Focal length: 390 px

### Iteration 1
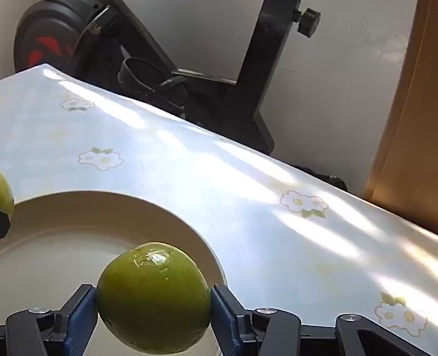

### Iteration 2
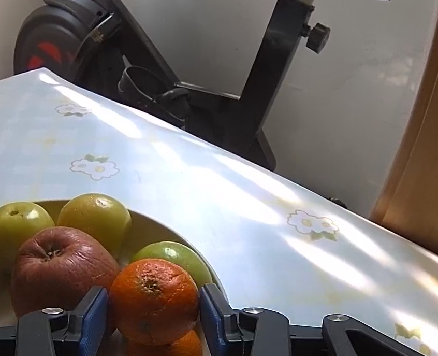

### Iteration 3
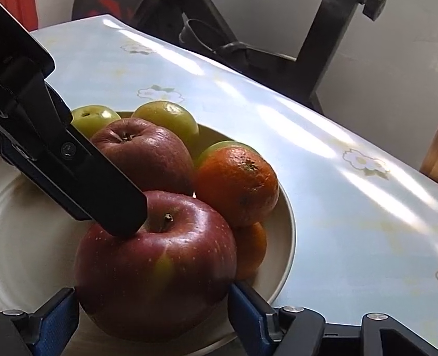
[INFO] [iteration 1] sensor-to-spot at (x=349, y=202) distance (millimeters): 367
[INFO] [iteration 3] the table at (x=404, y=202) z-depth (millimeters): 292
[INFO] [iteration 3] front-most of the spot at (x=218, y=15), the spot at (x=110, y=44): spot at (x=110, y=44)
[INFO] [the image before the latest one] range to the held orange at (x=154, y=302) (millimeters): 129
